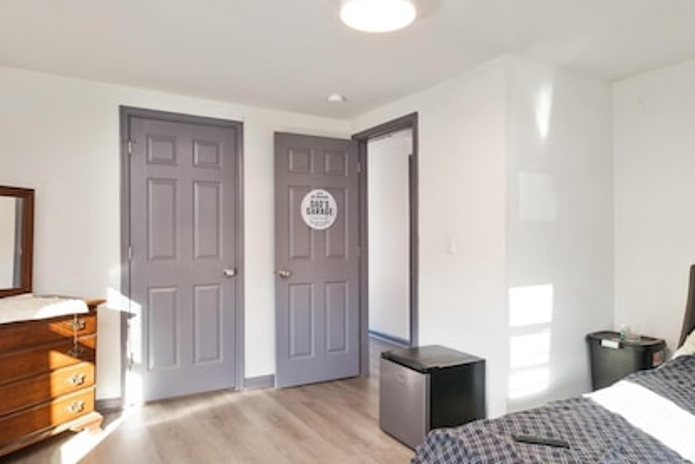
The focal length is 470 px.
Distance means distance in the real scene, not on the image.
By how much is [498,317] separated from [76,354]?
253 cm

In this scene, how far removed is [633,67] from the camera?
3105 mm

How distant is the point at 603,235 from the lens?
10.7ft

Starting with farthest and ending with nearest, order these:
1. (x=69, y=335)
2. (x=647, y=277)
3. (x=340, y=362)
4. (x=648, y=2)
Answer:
1. (x=340, y=362)
2. (x=647, y=277)
3. (x=69, y=335)
4. (x=648, y=2)

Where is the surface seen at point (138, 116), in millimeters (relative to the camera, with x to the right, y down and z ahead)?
(-1526, -833, 3414)

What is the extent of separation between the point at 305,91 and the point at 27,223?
2043 millimetres

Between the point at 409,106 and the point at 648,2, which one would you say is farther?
the point at 409,106

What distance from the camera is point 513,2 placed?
2.23m

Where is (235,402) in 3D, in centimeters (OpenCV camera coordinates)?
(-84, 128, 342)

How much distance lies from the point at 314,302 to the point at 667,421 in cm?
270

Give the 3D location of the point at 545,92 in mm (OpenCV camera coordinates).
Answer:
(1239, -865, 2989)

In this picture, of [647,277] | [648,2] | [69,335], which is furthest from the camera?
[647,277]

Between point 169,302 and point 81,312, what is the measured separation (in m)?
0.81

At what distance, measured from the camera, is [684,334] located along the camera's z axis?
2.69 metres

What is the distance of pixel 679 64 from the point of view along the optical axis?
3032mm

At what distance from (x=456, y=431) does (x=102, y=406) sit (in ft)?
8.79

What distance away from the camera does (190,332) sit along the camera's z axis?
3540mm

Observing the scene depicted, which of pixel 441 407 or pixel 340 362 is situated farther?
pixel 340 362

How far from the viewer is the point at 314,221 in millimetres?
3977

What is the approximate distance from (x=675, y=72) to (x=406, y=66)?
1.72 metres

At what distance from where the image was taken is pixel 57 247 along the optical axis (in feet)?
10.1

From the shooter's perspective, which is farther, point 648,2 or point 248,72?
point 248,72

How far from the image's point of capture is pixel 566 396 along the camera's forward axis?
9.90 ft
